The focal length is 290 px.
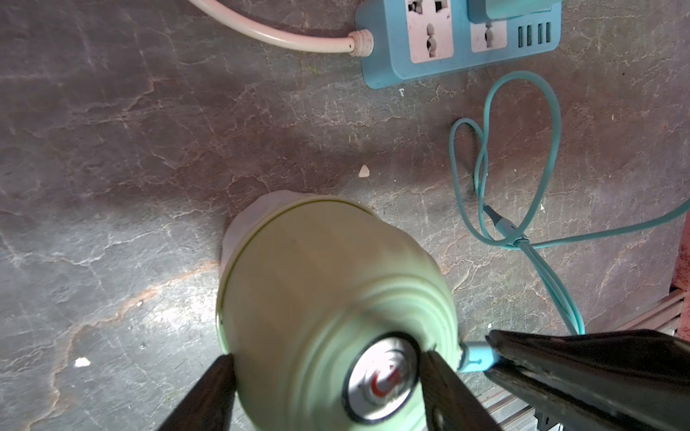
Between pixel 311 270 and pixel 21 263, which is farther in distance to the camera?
pixel 21 263

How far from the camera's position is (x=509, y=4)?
16.2cm

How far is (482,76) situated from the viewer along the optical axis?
0.240 m

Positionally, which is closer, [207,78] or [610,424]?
[610,424]

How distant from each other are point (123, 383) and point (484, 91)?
314mm

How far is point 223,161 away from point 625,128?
0.452 metres

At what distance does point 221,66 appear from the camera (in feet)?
0.494

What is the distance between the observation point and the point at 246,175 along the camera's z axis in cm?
16.8

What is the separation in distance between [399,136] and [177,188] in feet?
0.493

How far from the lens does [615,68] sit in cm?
32.5

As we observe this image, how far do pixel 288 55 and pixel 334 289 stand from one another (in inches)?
5.45

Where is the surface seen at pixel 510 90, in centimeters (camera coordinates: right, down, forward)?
(14.2, -10.2, 25.8)

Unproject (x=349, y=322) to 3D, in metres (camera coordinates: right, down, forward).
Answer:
(0.001, 0.027, 0.082)

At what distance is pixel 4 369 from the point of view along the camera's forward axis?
13.4 cm

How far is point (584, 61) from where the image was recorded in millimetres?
298

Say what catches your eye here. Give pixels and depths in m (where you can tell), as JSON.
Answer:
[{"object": "teal cable", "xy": [554, 291]}, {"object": "silvery button", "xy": [381, 379], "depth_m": 0.090}, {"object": "white cord", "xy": [306, 41]}, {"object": "blue power strip", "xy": [461, 64], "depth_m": 0.188}]

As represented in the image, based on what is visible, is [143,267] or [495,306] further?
[495,306]

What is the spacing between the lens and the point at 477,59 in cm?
19.3
